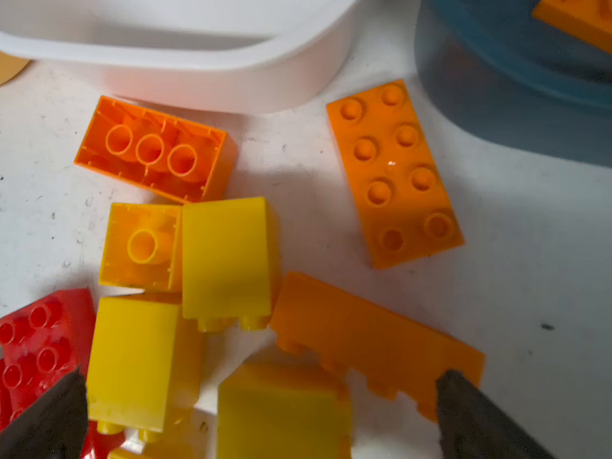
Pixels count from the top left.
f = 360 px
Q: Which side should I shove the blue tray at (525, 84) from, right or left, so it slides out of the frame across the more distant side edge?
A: Right
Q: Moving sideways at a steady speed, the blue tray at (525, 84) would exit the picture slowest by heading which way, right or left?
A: Left
